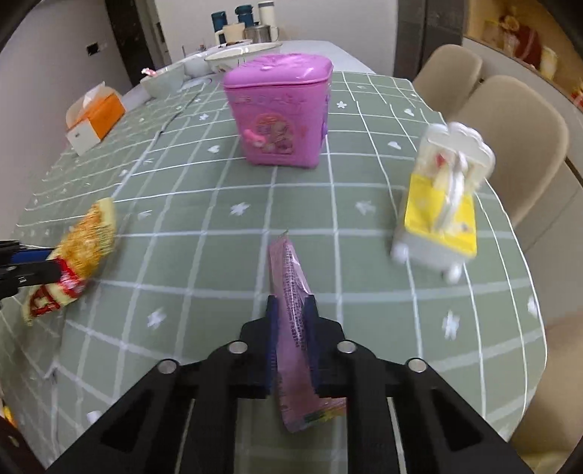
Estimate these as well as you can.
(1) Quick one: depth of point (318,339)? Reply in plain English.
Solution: Along the camera's viewing axis, point (318,339) is 8.4 cm out.
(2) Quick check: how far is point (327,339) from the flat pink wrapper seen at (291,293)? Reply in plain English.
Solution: Measured in 3D, the distance from point (327,339) to the flat pink wrapper seen at (291,293) is 4.2 cm.
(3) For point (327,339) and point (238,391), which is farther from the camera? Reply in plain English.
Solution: Depth comparison of point (327,339) and point (238,391): the farther is point (327,339).
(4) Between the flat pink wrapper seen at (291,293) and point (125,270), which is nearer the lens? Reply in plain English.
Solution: Checking point (125,270) against the flat pink wrapper seen at (291,293), the one with less depth is the flat pink wrapper seen at (291,293).
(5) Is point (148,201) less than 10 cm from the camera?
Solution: No.
